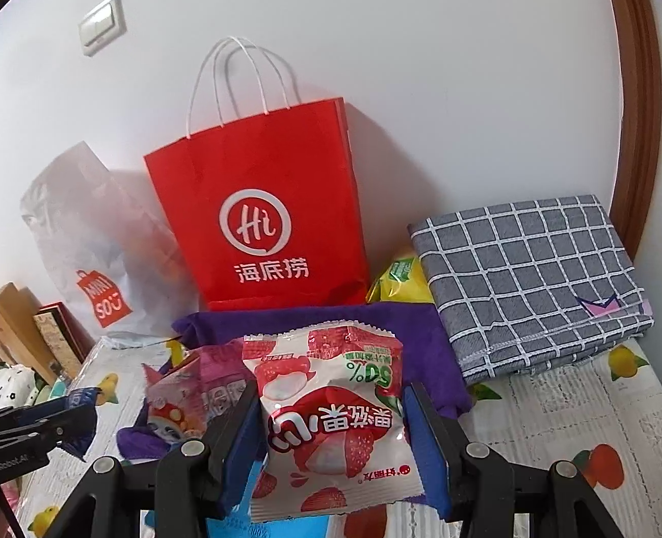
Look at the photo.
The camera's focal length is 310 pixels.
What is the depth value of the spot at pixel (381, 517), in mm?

195mm from the camera.

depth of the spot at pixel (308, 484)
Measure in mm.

Around 85mm.

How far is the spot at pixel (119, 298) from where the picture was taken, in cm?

Close to 37.6cm.

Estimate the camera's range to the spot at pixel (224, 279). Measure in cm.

Roughly 39.8cm from the viewpoint.

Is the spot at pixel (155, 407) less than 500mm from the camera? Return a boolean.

true

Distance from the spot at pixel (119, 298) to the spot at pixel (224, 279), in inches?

Roughly 6.6in in a straight line.

